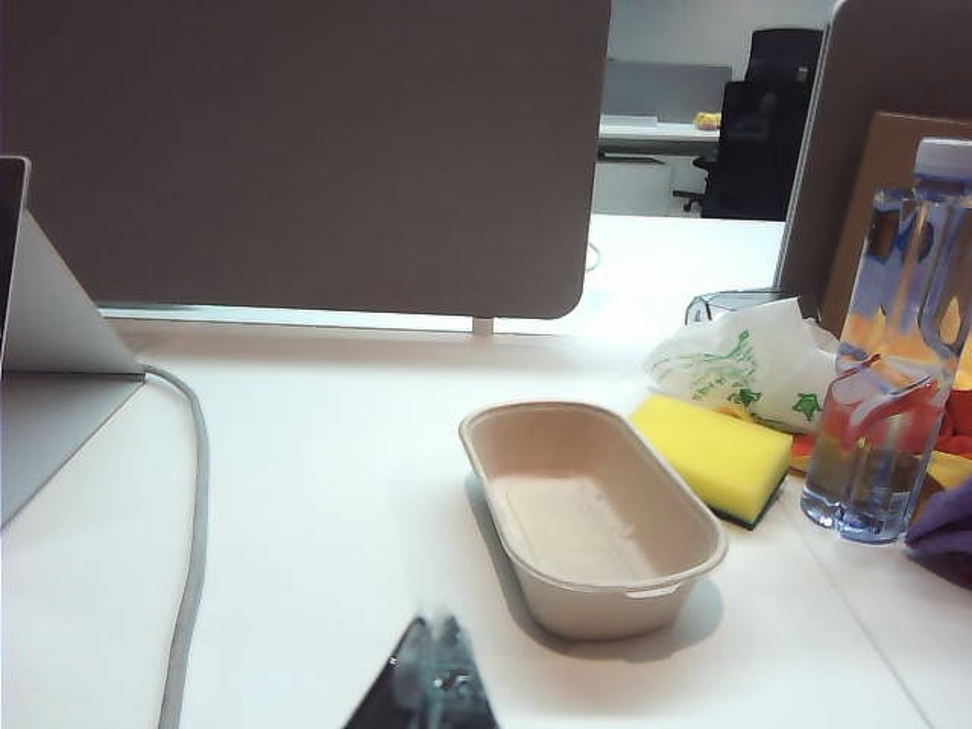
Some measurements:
Operator: how far sideways is the yellow sponge from the tool tip
Give it in cm. No need to be exact. Positive means right.
Robot: 15
Operator: Would moving the gripper 36 cm in its pointing direction leave it still before the yellow sponge? (Y/N)
Robot: N
